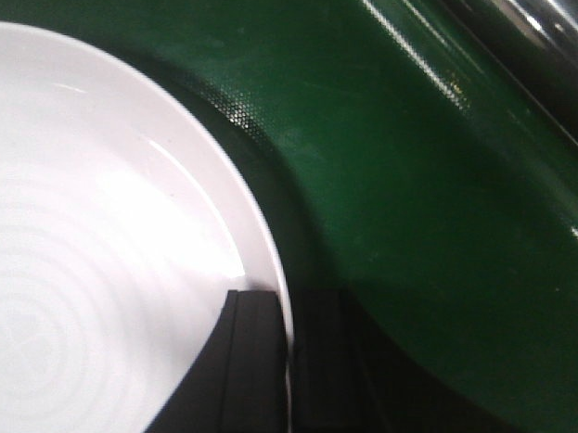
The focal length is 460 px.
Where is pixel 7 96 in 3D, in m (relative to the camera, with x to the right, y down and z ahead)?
(-0.078, -0.033, 0.127)

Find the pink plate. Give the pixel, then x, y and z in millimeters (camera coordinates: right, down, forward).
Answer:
(103, 256), at (-63, 14, 156)

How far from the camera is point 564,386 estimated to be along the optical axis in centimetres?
11.7

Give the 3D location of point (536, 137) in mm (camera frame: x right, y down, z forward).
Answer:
(60, -19, 112)

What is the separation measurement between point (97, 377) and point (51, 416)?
18mm

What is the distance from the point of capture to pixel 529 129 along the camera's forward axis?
11.2 centimetres

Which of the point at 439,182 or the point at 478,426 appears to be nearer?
the point at 478,426

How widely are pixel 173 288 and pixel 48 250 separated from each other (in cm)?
4.3

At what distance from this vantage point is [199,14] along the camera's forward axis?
0.12 m

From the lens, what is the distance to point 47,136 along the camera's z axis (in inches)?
5.35

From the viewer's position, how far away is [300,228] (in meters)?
0.12

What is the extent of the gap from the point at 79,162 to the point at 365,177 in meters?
0.09

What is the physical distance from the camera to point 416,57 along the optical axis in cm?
11.3

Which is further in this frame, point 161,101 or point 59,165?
point 59,165

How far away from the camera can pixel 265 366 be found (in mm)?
84

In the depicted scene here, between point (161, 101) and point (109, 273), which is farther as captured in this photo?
point (109, 273)

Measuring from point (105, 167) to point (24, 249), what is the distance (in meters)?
0.04

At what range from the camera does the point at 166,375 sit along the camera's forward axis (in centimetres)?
14.5
